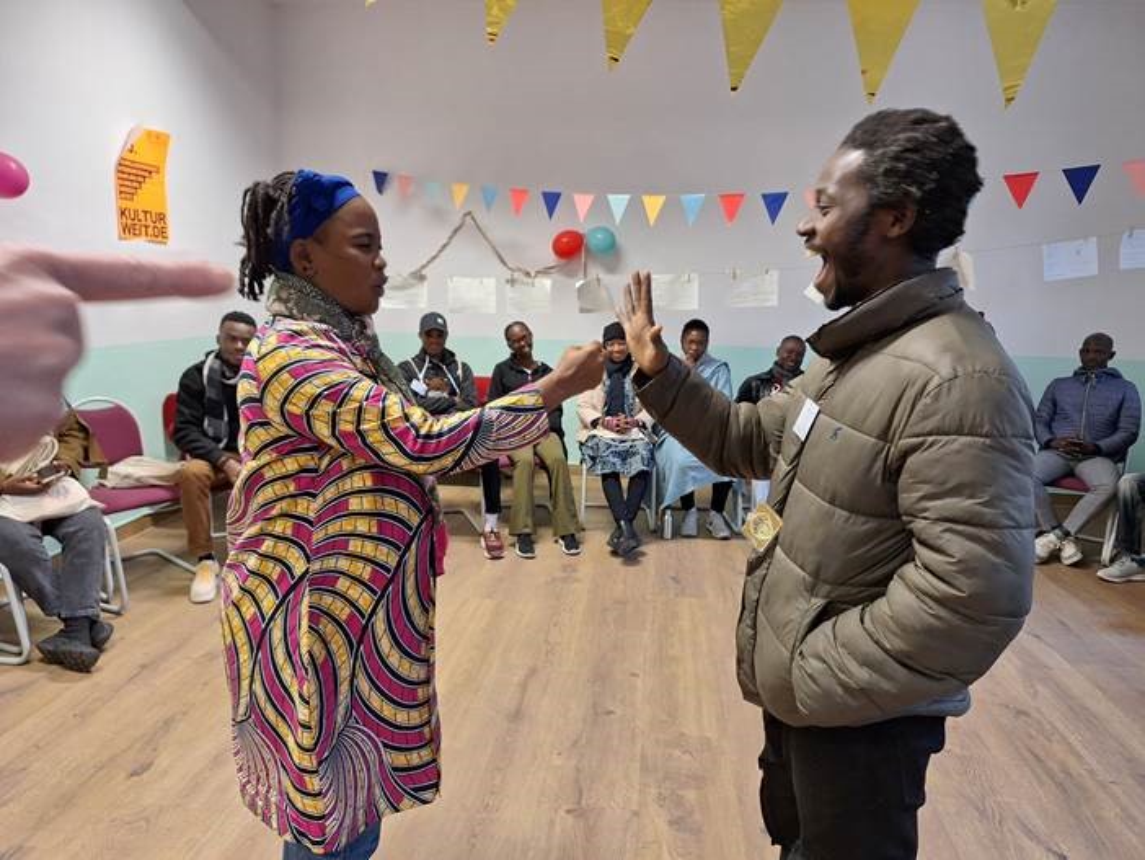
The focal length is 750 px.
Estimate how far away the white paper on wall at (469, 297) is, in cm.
577.7
